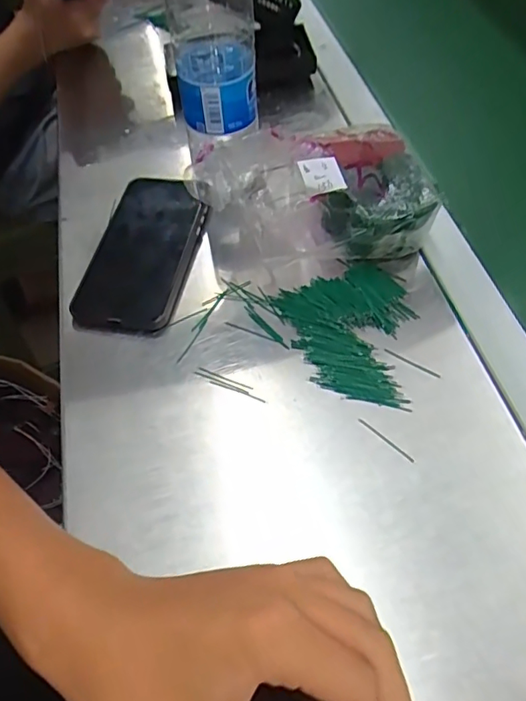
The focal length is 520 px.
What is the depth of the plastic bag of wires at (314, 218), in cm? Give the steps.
Opposite edges: (209, 234), (440, 198)
Real span ≈ 19.0 cm
Span in the image = sqrt((440 - 209)^2 + (234 - 198)^2) = 234 px
Distance = focal length * real span / span in the image = 520 * 19.0 / 234 = 42.2 cm
